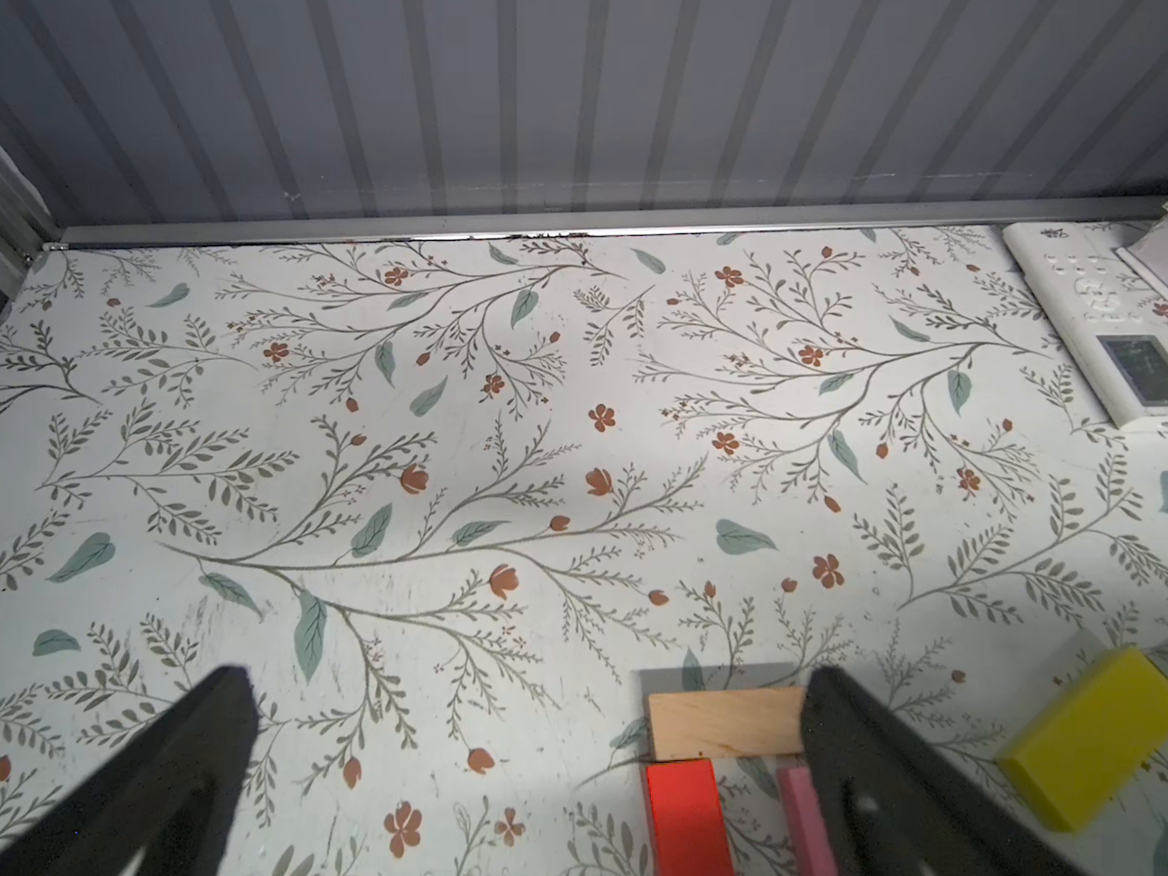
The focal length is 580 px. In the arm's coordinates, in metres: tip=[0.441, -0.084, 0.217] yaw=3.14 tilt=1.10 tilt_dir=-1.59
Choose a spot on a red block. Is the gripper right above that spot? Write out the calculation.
Red block: pixel (689, 824)
Going straight down, the gripper lands at: (512, 770)
Error right in the image ≈ 0.073 m
Error up in the image ≈ -0.018 m
Image right, in the arm's axes = (cos(yaw), sin(yaw)) = (cos(3.14), sin(3.14)) = (-1.000, 0.002)
Image up, in the arm's axes = (-sin(yaw), cos(yaw)) = (-0.002, -1.000)
Move = error right × image right + error up × image up = 0.073 × (-1.000, 0.002) + (-0.018) × (-0.002, -1.000) = (-0.073, 0.018) m
Goal = tip + move = (0.441, -0.084) + (-0.073, 0.018) = (0.368, -0.066) m
Length of the move = √((-0.073)² + 0.018²) = 0.075 m
Lined up (within 0.02 m)? 0.075 ≥ 0.02, so no
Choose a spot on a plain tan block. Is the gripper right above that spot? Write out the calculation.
Plain tan block: pixel (728, 723)
Going straight down, the gripper lands at: (512, 770)
Error right in the image ≈ 0.096 m
Error up in the image ≈ 0.015 m
Image right, in the arm's axes = (cos(yaw), sin(yaw)) = (cos(3.14), sin(3.14)) = (-1.000, 0.002)
Image up, in the arm's axes = (-sin(yaw), cos(yaw)) = (-0.002, -1.000)
Move = error right × image right + error up × image up = 0.096 × (-1.000, 0.002) + 0.015 × (-0.002, -1.000) = (-0.096, -0.015) m
Goal = tip + move = (0.441, -0.084) + (-0.096, -0.015) = (0.345, -0.099) m
Length of the move = √((-0.096)² + (-0.015)²) = 0.097 m
Lined up (within 0.02 m)? 0.097 ≥ 0.02, so no
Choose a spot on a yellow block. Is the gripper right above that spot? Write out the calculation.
Yellow block: pixel (1071, 759)
Going straight down, the gripper lands at: (512, 770)
Error right in the image ≈ 0.244 m
Error up in the image ≈ 0.001 m
Image right, in the arm's axes = (cos(yaw), sin(yaw)) = (cos(3.14), sin(3.14)) = (-1.000, 0.002)
Image up, in the arm's axes = (-sin(yaw), cos(yaw)) = (-0.002, -1.000)
Move = error right × image right + error up × image up = 0.244 × (-1.000, 0.002) + 0.001 × (-0.002, -1.000) = (-0.244, -0.001) m
Goal = tip + move = (0.441, -0.084) + (-0.244, -0.001) = (0.197, -0.085) m
Length of the move = √((-0.244)² + (-0.001)²) = 0.244 m
Lined up (within 0.02 m)? 0.244 ≥ 0.02, so no
